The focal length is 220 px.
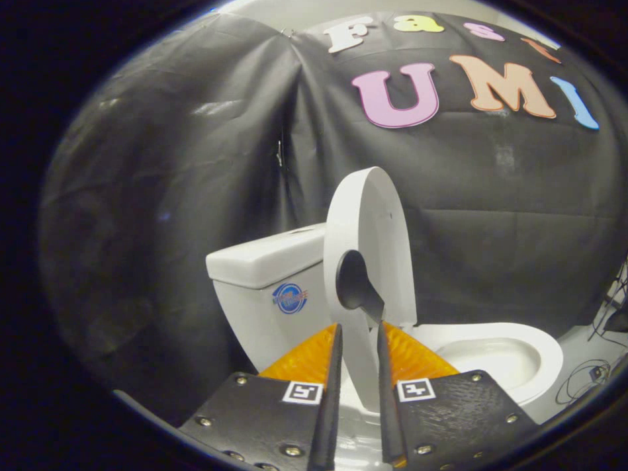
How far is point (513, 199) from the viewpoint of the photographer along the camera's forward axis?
0.434 meters

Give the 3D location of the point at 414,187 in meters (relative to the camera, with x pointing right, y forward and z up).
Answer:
(0.316, 0.628, 0.182)

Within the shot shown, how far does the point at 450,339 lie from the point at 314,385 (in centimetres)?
46.9

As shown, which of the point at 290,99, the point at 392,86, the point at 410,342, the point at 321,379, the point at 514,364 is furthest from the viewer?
the point at 290,99

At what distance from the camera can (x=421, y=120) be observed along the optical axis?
577 mm

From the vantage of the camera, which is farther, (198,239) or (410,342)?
(198,239)

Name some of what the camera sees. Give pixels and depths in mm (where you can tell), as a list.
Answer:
- white toilet lid [374, 225]
- round blue sticker [290, 298]: 233 mm
- open bowl [550, 367]
- tank [261, 261]: 208 mm

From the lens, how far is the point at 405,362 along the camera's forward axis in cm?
8.1

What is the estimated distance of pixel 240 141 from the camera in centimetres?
63.9

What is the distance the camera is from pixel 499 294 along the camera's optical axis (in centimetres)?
49.2

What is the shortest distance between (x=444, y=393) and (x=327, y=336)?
83 millimetres

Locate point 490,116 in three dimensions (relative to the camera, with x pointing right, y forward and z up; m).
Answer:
(0.533, 0.422, 0.470)

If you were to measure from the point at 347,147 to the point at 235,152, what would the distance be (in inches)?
15.62

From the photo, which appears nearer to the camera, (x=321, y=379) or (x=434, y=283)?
(x=321, y=379)

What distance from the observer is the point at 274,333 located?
21.7cm

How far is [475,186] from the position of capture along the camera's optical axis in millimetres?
509

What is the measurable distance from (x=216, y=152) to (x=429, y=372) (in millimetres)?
755

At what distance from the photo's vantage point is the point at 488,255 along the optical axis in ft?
1.668
